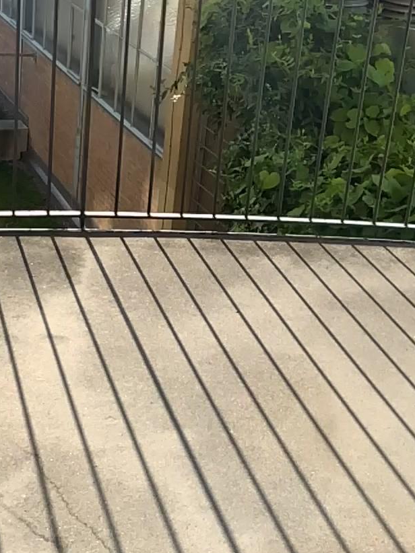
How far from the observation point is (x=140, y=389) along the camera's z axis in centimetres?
293

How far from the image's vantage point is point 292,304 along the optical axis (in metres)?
3.57

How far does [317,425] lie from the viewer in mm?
2882

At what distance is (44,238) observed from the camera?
3.88m

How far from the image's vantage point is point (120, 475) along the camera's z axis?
8.40ft
